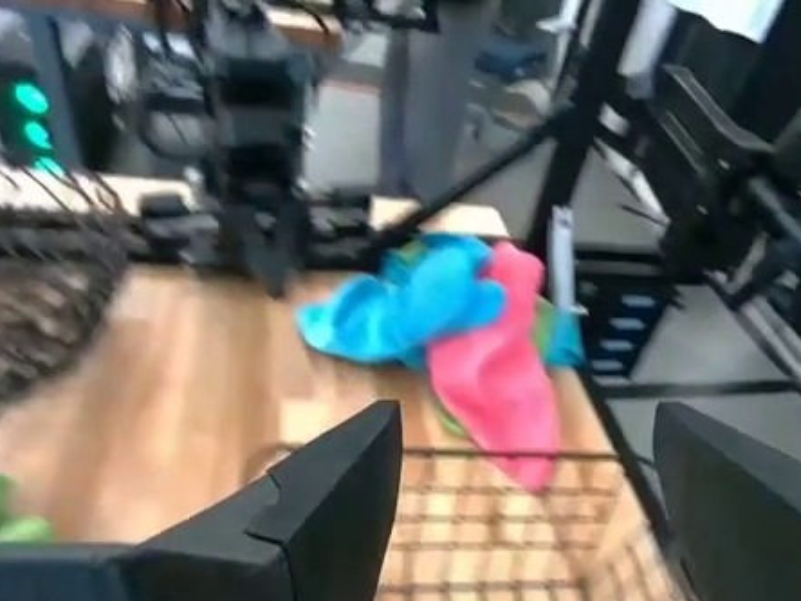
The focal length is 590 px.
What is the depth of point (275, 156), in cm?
46.6
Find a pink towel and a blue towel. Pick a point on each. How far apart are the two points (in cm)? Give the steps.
Pink towel: pixel (487, 372), depth: about 56.6 cm
Blue towel: pixel (428, 300), depth: about 55.7 cm
Difference across the image: about 8.9 cm
Depth difference = 56.6 - 55.7 = 0.9 cm
Total distance = sqrt(difference across the image^2 + depth difference^2) = sqrt(8.9^2 + 0.9^2) = 8.9 cm
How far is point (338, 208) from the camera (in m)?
0.53
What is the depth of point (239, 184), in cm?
47.0
